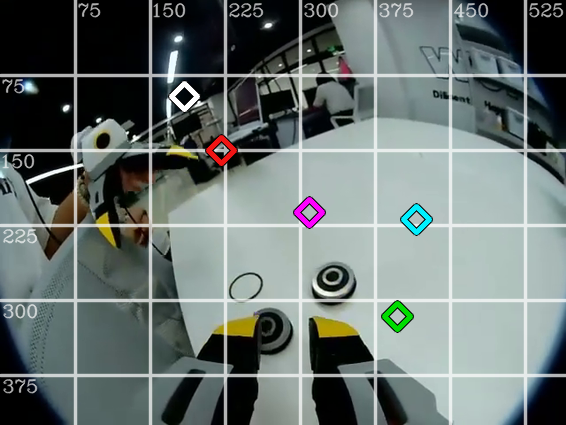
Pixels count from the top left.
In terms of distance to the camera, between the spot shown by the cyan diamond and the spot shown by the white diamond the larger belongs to the spot shown by the white diamond.
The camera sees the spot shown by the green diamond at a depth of 13.0 cm.
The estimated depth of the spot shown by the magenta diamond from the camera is 29.5 cm.
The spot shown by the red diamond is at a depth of 61.5 cm.
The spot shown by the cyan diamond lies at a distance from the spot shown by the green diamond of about 14.7 cm.
